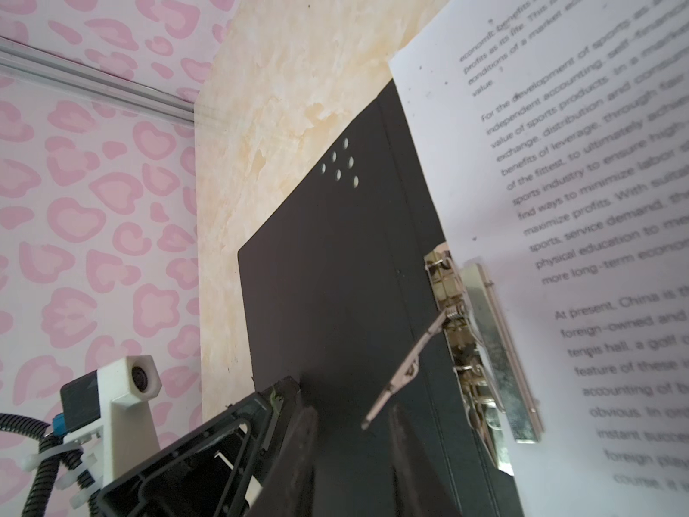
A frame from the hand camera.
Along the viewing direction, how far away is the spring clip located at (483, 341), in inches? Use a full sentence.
The camera is separated from the spring clip located at (483, 341) by 5.1in.
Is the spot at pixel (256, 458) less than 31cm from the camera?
Yes
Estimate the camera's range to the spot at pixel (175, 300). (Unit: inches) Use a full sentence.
Measured from the camera, the spot at pixel (175, 300) is 22.4in away.
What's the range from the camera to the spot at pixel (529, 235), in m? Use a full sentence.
Looking through the camera, the spot at pixel (529, 235) is about 0.115m away.
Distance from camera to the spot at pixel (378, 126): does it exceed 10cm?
Yes
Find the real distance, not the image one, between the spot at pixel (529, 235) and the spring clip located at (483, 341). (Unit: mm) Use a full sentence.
distance from the spot at pixel (529, 235) to the spring clip located at (483, 341) is roughly 47mm
